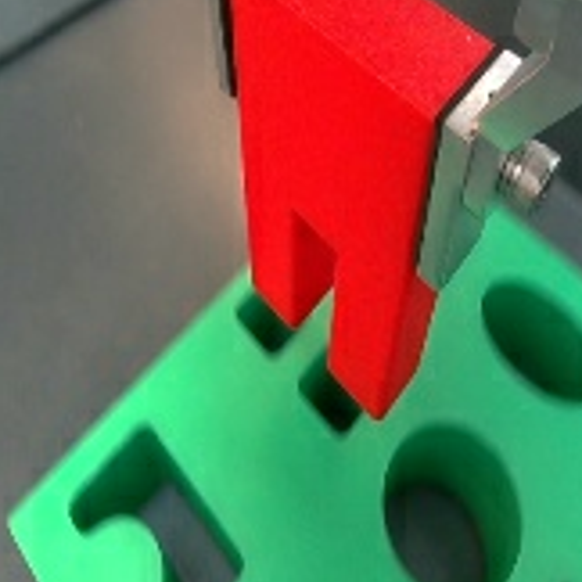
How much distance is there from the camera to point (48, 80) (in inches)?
15.48

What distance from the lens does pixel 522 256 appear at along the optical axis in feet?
0.847

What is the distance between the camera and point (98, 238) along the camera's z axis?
1.086 ft

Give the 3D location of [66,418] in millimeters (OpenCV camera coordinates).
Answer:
(-111, 47, 283)

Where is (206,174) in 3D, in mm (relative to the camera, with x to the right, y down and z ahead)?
(-53, -55, 352)

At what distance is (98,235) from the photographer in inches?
13.09

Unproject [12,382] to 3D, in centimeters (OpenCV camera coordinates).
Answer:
(-14.2, 3.5, 29.2)

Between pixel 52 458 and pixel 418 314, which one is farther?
pixel 52 458

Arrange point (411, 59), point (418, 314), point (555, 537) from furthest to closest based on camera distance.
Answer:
point (555, 537) → point (418, 314) → point (411, 59)

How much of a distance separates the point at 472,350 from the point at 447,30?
14.7cm

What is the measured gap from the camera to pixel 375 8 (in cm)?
11.6

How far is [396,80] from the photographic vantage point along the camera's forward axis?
0.351 feet

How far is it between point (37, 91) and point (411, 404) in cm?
30.8

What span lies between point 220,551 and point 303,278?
0.117 meters

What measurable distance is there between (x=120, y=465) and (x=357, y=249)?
0.136 metres

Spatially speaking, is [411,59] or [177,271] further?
[177,271]

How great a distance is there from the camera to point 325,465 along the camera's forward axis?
21.8 cm

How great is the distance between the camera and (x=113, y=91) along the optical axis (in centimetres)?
38.7

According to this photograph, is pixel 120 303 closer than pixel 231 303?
No

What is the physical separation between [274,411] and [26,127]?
0.825 ft

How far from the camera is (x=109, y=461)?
0.223 metres

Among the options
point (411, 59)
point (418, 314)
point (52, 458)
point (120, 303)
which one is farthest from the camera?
point (120, 303)

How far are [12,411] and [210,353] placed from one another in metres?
0.116
